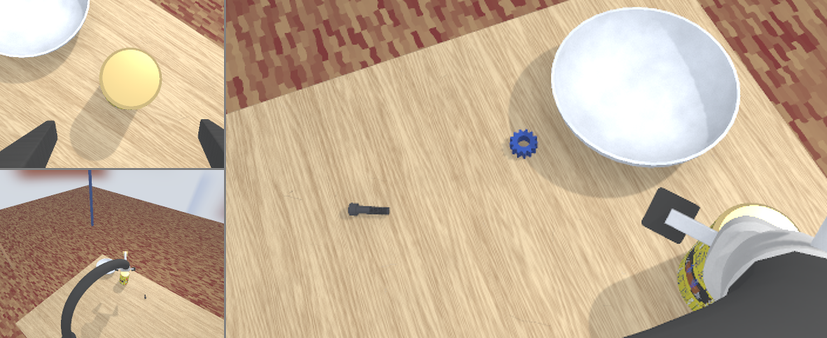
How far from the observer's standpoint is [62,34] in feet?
1.090

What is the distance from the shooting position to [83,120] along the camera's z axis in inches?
12.86

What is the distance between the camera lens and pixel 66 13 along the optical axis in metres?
0.344

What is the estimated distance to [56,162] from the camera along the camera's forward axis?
31.9 centimetres

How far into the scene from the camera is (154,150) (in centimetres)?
32.0

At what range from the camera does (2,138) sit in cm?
32.4

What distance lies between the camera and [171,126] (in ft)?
1.064

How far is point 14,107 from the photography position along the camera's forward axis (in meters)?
0.330
